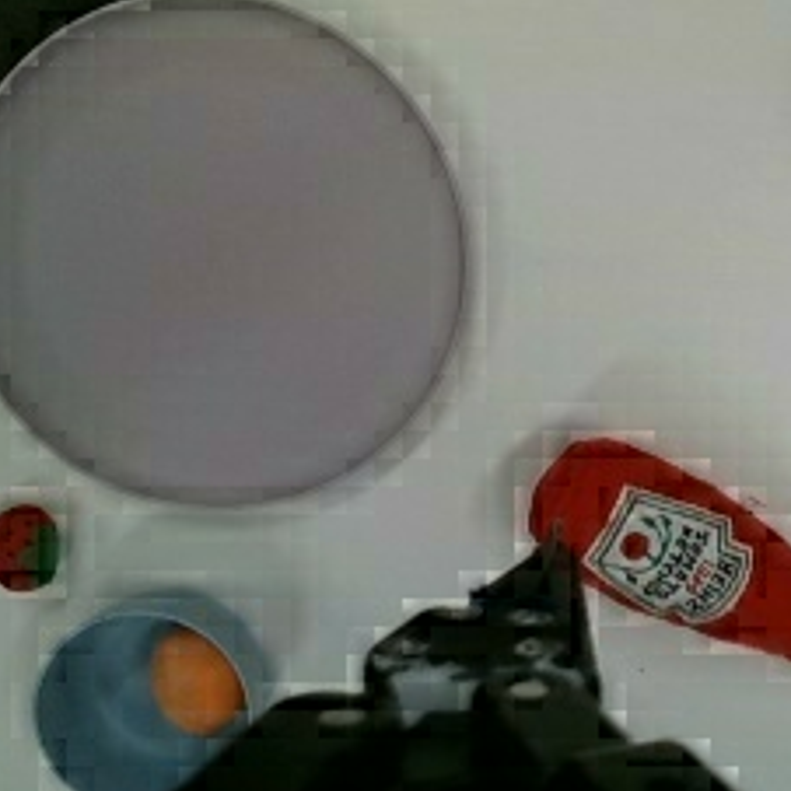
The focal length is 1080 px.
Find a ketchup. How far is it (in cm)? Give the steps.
Pixel: (698, 568)
Edge pixels: (689, 626), (747, 510)
Apparent size = √((747 − 689)² + (626 − 510)²) = 130 px
Physical size ≈ 6.1 cm
Depth = focal length × physical size / apparent size = 1080 × 6.1 / 130 = 50.7 cm
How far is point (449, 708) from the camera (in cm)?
11.1
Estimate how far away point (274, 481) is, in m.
0.513
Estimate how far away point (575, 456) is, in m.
0.512
